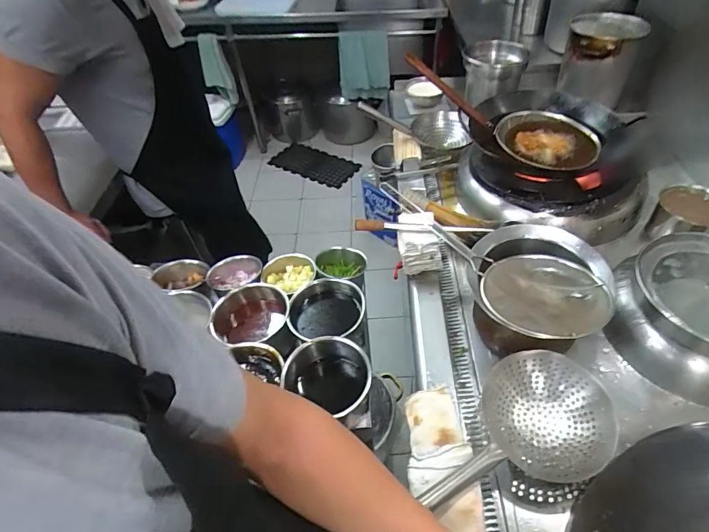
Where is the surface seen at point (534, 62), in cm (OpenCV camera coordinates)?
(75.5, -84.6, 163.7)

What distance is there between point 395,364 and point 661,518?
4.294 feet

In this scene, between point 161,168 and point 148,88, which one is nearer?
point 148,88

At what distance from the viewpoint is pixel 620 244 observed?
1103 mm

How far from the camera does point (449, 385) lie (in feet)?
2.570

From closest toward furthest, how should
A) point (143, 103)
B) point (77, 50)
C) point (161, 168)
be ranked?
point (77, 50) < point (143, 103) < point (161, 168)

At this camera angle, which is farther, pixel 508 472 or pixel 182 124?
pixel 182 124

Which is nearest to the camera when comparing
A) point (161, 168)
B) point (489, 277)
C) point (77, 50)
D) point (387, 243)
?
point (489, 277)

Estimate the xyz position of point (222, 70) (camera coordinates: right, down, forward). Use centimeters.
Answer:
(-76.0, -114.4, 249.8)

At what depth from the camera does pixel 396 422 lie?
3.647 ft

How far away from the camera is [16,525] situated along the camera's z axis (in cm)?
14.9

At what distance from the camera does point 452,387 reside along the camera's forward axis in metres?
0.781

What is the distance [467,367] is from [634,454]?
1.280 ft

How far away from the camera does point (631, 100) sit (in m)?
1.388

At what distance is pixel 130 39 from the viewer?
3.322ft

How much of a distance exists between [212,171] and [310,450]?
1156 mm

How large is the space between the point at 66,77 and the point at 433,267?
956 millimetres

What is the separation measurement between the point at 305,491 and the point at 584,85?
1.479 m

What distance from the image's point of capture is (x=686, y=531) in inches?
19.57

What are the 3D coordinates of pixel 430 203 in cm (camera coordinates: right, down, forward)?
(20.9, -16.6, 108.5)

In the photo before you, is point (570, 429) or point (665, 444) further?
point (570, 429)

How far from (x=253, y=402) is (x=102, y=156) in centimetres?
111.2

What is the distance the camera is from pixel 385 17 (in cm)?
206.5
